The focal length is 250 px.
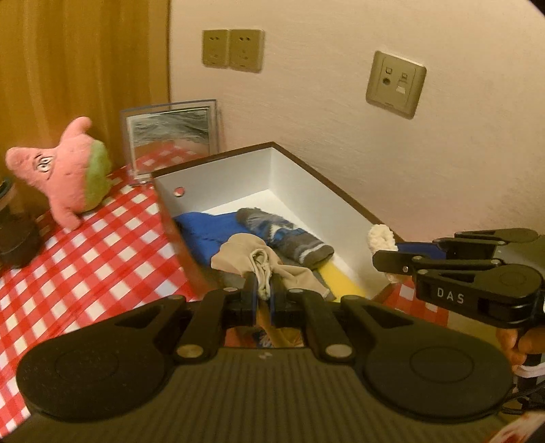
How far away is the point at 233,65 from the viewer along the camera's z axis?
18.12 inches

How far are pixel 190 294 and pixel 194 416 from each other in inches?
13.24

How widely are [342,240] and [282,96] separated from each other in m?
0.287

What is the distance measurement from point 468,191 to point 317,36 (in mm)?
357

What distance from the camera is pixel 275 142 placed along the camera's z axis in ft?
1.572

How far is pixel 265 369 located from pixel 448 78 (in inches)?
16.17

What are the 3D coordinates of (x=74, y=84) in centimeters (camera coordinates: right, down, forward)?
(-41.2, -28.7, 37.5)

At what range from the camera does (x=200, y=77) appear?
53.2cm

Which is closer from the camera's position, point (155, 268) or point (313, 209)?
point (155, 268)

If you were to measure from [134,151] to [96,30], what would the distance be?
1.020 ft

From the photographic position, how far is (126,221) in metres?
0.449

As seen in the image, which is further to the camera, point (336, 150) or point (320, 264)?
point (336, 150)

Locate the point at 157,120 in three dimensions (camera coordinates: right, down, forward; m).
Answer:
(-0.232, -0.209, 0.486)

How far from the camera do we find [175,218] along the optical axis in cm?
38.5

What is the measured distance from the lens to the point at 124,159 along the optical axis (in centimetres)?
58.9

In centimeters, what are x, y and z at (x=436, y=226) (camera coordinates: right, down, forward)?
(30.7, 1.7, 38.0)

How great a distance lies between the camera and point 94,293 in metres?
0.323

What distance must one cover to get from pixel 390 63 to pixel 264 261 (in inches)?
13.70

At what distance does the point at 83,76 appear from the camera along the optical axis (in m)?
0.385

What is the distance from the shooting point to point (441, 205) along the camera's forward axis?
1.175ft

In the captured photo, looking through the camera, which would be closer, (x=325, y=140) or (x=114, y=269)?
(x=114, y=269)
